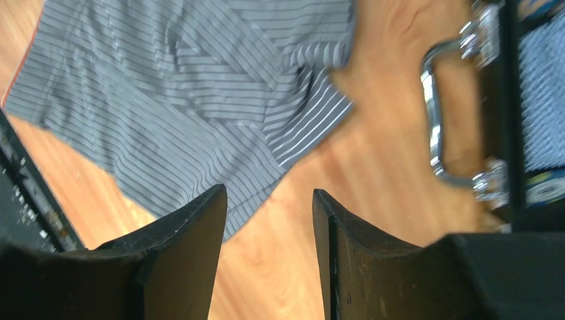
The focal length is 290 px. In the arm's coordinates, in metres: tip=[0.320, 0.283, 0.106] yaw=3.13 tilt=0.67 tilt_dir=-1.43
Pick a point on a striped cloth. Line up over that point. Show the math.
Striped cloth: pixel (181, 88)
Where the gripper would land: (286, 155)
Error right in the image ≈ -0.090 m
Error up in the image ≈ 0.056 m
Image right, in the arm's axes = (cos(yaw), sin(yaw)) = (cos(3.13), sin(3.13)) = (-1.000, 0.012)
Image up, in the arm's axes = (-sin(yaw), cos(yaw)) = (-0.012, -1.000)
Move = error right × image right + error up × image up = -0.090 × (-1.000, 0.012) + 0.056 × (-0.012, -1.000) = (0.089, -0.057) m
New position = tip + move = (0.320, 0.283) + (0.089, -0.057) = (0.409, 0.226) m
Length of the move = √(0.089² + (-0.057)²) = 0.106 m
Lined up before the move (within 0.02 m)? 0.106 ≥ 0.02, so no
